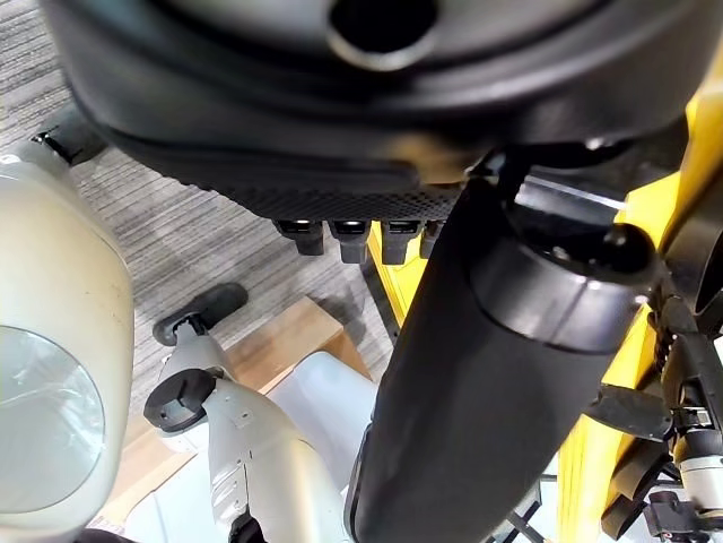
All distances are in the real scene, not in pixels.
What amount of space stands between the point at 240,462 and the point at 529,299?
30.9cm

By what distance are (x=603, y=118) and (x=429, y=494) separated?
0.250ft

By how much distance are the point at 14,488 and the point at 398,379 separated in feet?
0.39

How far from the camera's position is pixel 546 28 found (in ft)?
0.14

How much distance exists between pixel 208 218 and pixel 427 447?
2.045ft

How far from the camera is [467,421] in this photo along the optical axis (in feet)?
0.20

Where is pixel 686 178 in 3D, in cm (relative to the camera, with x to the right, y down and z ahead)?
(28.7, -9.9, 31.6)

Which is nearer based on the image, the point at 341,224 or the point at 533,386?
the point at 533,386

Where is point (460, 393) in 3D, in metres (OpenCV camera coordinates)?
(0.015, 0.019, 0.060)

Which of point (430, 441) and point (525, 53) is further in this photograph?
point (430, 441)

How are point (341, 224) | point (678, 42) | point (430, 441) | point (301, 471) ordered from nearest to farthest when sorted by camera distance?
point (678, 42) < point (430, 441) < point (341, 224) < point (301, 471)

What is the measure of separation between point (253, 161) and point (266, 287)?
2.170ft

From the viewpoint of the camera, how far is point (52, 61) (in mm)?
438

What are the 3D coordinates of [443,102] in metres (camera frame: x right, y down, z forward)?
(0.009, -0.026, 0.049)

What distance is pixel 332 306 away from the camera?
0.79m

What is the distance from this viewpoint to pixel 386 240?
0.15m

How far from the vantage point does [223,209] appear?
1.971 ft

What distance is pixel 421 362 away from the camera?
6.3 centimetres

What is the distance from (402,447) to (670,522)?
1.078ft

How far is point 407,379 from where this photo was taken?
0.215ft

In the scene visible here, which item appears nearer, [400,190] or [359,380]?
[400,190]

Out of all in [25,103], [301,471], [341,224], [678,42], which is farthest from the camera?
[25,103]

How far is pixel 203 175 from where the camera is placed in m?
0.07
